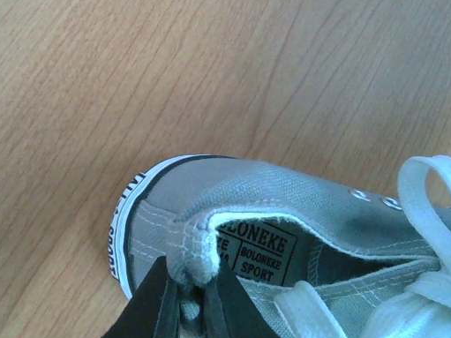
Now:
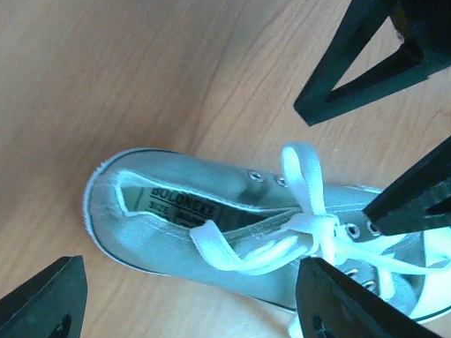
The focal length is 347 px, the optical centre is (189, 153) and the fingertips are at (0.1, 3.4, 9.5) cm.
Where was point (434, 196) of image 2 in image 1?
out of view
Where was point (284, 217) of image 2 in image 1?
[409, 271]
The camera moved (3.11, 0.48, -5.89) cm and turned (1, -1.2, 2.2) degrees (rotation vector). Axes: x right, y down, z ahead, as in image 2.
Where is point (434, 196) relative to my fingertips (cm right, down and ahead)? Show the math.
In image 1: out of view, so can't triangulate
Estimated depth ≈ 10.5 cm
Right of the camera ≈ 7.6 cm
Down from the camera ≈ 1.3 cm
From the fingertips = (right, down, depth) - fingertips = (7.6, 1.3, 10.5) - (0.1, 3.4, 9.5) = (7.5, -2.1, 1.0) cm
Between the fingers? no
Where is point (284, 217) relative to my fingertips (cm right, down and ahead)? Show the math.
In image 1: (409, 271)
Lens distortion: small
Corrected for the turn = (409, 271) rotated by (-1, 1.2, -2.2) degrees = (425, 271)
Disparity in x = 425 - 284 = 141 px
Pixels from centre = 425 - 189 = 236 px
Depth = (focal length × move right - pixels from centre × move ahead) / disparity = (347 × 3.11 - 236 × (-5.89)) / 141 = (1079.17 - (-1390.04)) / 141 = 2469.21 / 141 = 17.5 cm
Right of the camera = (x - centre x) × depth / focal length = (284 - 189) × 17.5 / 347 = 4.8 cm
Down from the camera = (y - centre y) × depth / focal length = (217 - 153) × 17.5 / 347 = 3.2 cm
From the fingertips = (right, down, depth) - fingertips = (4.8, 3.2, 17.5) - (0.1, 3.4, 9.5) = (4.7, -0.2, 8.0) cm
Between the fingers? no
